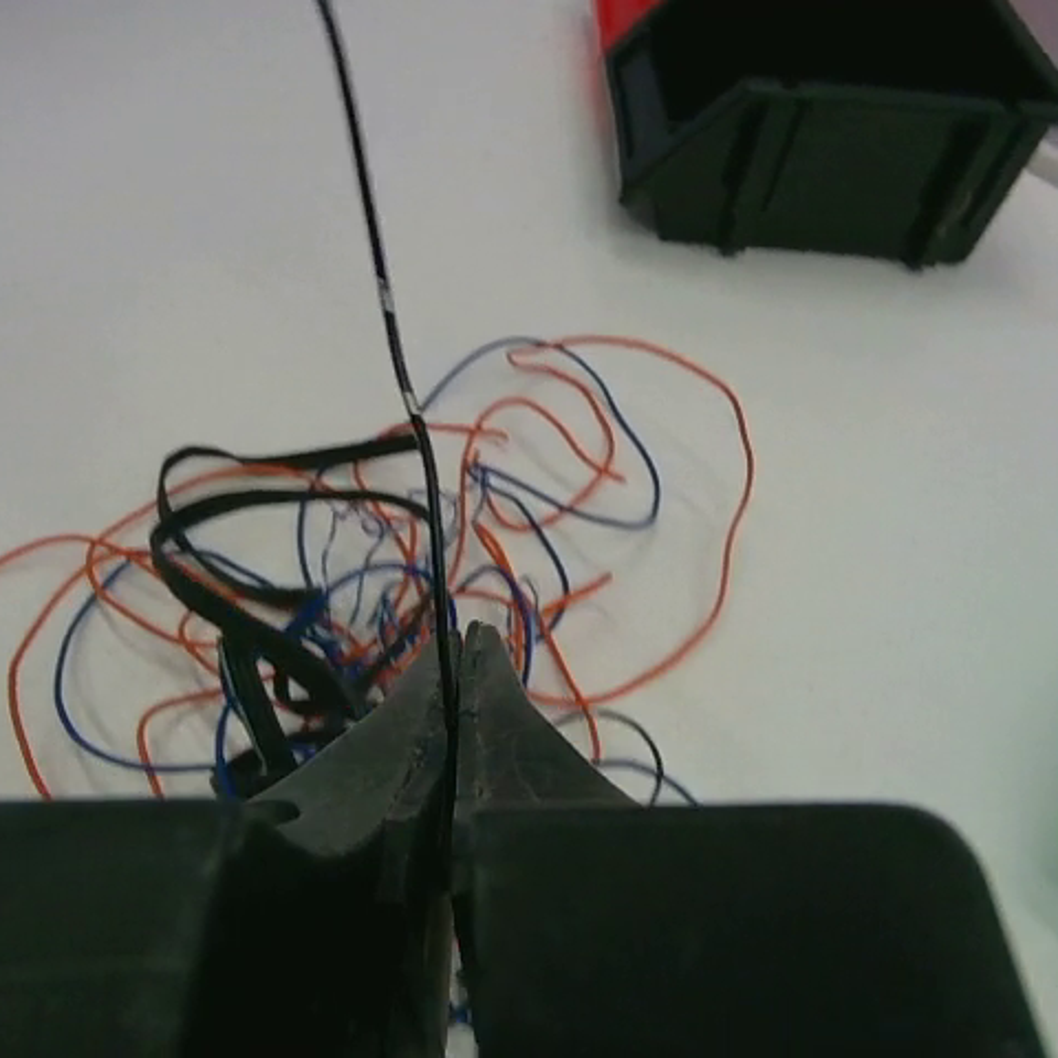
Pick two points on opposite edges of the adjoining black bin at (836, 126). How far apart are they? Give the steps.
Actual span ≈ 17.0 cm
Edges: (618, 133), (1043, 133)
Apparent span = 1043 − 618 = 425 px
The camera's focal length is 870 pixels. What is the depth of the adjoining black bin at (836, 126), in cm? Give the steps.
Distance from the camera = focal length × actual span ÷ apparent span = 870 × 17.0 ÷ 425 = 34.8 cm
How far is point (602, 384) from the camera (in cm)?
33.0
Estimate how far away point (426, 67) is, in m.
0.478
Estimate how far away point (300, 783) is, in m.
0.083
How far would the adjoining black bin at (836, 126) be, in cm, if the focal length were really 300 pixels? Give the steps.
Distance from the camera = focal length × actual span ÷ apparent span = 300 × 17.0 ÷ 425 = 12.0 cm
